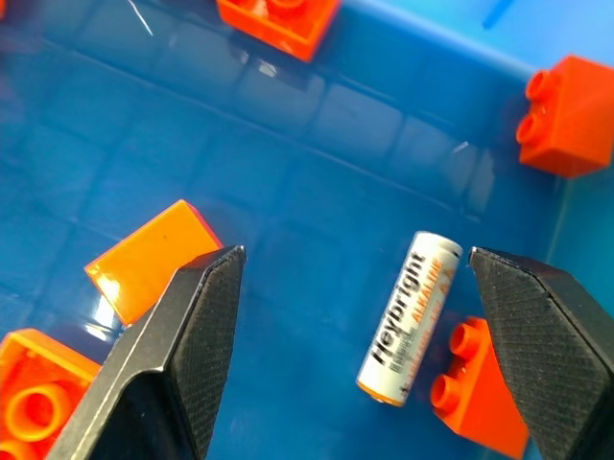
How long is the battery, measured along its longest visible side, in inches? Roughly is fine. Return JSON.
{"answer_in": 2}
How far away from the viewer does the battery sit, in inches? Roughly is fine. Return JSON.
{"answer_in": 5}
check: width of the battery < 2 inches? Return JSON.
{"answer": true}
